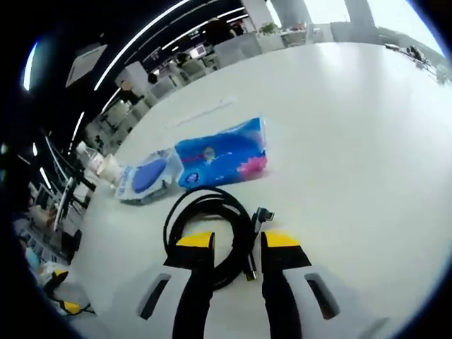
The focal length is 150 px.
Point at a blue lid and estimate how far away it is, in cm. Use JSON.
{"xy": [148, 173], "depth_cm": 26.9}
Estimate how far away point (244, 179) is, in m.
0.180
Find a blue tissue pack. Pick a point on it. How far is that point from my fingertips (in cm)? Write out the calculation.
Where the fingertips would meet: pixel (246, 225), depth ~ 12.8 cm
Blue tissue pack: pixel (228, 157), depth ~ 20.1 cm
Ahead = object depth - fingertip depth = 20.1 - 12.8 = 7.3 cm
Right of the fingertips ~ -1.9 cm
Down from the fingertips ~ -6.5 cm
Straight-line distance = sqrt(ahead**2 + right**2 + down**2) = sqrt(7.3**2 + (-1.9)**2 + (-6.5)**2) = 10.0 cm
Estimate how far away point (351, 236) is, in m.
0.088
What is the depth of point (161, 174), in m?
0.252
